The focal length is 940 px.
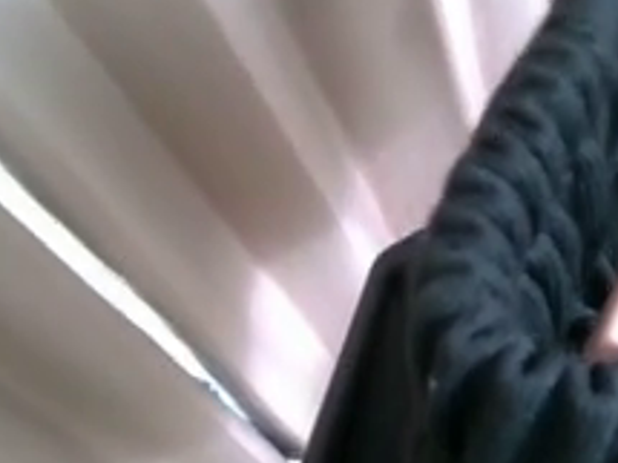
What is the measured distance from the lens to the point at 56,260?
80.9 cm

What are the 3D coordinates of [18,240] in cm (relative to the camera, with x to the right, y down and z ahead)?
(-22.7, 0.8, 77.6)

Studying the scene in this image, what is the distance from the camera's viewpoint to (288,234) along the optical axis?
1.029m

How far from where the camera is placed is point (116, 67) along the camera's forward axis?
77.7 cm

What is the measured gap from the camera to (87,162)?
0.793 meters

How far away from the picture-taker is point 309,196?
3.266 feet

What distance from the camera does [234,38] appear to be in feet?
2.587

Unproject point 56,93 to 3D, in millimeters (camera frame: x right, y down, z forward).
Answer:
(-188, -103, 745)

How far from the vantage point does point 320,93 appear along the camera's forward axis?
935 mm

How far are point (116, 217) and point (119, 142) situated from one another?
2.66 inches

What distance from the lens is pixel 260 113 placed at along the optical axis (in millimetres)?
869

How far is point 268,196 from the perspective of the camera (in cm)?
97.0

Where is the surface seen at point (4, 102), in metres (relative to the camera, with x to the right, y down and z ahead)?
(-0.216, -0.092, 0.714)

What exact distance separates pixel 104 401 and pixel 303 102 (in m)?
0.350
